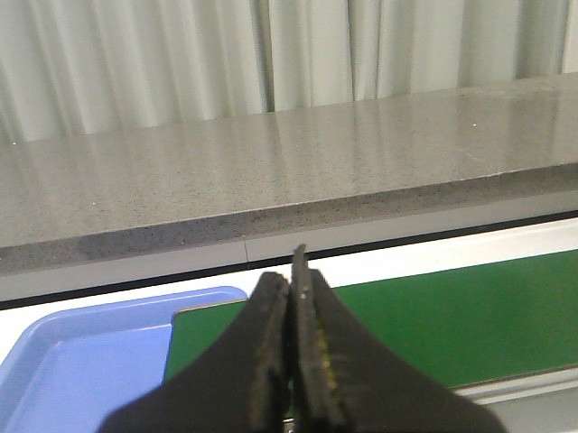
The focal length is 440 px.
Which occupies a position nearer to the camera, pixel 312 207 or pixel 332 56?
pixel 312 207

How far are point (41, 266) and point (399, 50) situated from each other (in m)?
1.05

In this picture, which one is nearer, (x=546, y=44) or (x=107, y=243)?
(x=107, y=243)

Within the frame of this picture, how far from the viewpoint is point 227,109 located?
50.03 inches

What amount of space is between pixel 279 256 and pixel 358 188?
156 millimetres

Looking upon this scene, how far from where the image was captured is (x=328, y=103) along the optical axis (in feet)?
4.16

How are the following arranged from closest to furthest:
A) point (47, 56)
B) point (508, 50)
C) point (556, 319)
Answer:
1. point (556, 319)
2. point (47, 56)
3. point (508, 50)

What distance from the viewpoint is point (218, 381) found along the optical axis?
6.7 cm

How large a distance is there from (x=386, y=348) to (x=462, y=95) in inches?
48.97

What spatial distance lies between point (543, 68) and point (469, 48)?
0.23 meters

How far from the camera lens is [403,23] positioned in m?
1.23

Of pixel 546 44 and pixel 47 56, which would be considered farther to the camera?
pixel 546 44

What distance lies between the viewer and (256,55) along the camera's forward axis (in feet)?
3.92

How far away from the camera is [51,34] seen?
113.3cm

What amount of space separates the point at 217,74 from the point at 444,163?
73.3 cm

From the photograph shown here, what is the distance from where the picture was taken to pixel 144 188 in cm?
75.7

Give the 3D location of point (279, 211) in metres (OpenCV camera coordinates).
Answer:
(-0.015, 0.021, 0.630)

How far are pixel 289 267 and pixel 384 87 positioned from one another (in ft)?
2.59

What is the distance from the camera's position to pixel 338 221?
0.65 metres

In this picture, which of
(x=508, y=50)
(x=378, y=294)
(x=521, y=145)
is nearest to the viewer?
(x=378, y=294)

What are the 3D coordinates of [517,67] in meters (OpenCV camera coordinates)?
(0.663, -0.377, 1.303)

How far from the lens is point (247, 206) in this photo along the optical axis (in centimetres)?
64.3

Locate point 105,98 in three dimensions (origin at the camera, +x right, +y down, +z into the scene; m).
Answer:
(-0.497, -0.263, 1.200)
